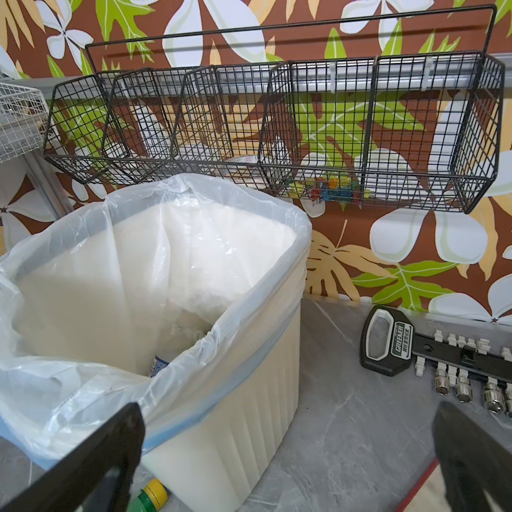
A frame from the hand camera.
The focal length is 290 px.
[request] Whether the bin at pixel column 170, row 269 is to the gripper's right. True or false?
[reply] False.
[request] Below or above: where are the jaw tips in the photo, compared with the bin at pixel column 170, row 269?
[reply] The jaw tips appear below the bin at pixel column 170, row 269 in the photo.
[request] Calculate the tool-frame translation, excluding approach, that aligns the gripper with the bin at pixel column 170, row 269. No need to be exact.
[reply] It's 15 cm left and 11 cm down.
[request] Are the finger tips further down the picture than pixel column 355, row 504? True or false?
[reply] False.
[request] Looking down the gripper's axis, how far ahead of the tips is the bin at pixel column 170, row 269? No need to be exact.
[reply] That'd be 29 cm.
